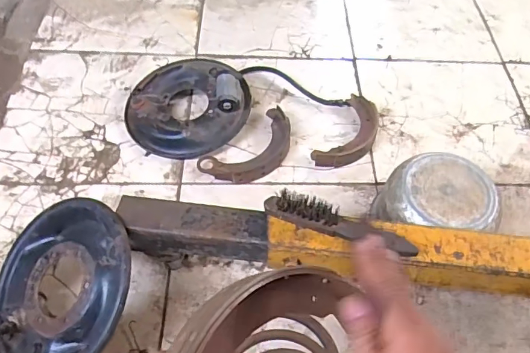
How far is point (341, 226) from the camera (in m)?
0.656
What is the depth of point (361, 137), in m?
0.996
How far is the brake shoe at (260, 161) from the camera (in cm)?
97.0
